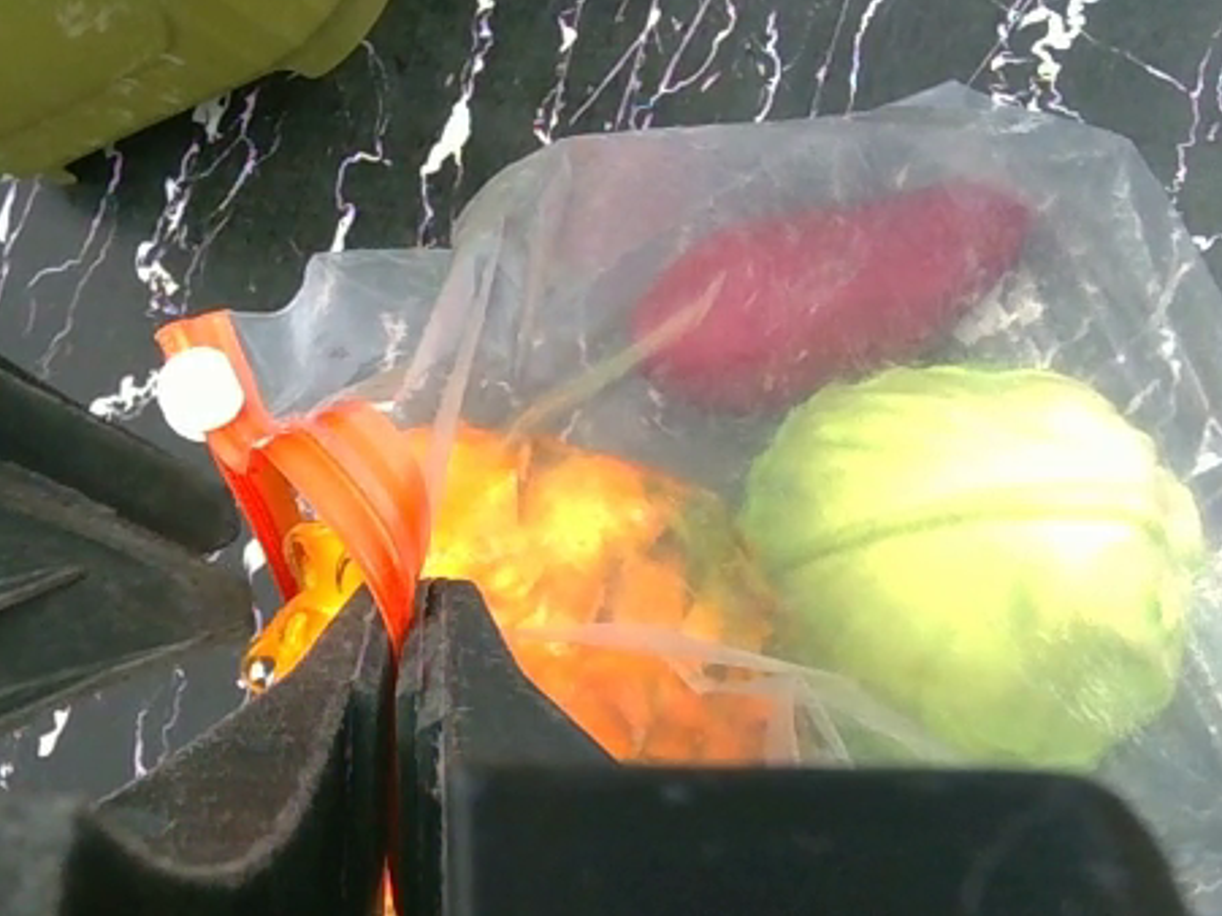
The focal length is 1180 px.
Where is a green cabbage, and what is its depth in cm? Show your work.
Pixel: (968, 516)
Edges: (782, 430), (1181, 661)
Span in pixels = sqrt((1181 - 782)^2 + (661 - 430)^2) = 461 px
Real span ≈ 9.1 cm
Depth = focal length * real span / span in pixels = 1180 * 9.1 / 461 = 23.3 cm
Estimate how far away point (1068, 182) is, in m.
0.31
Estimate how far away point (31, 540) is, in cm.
20.5
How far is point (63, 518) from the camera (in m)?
0.20
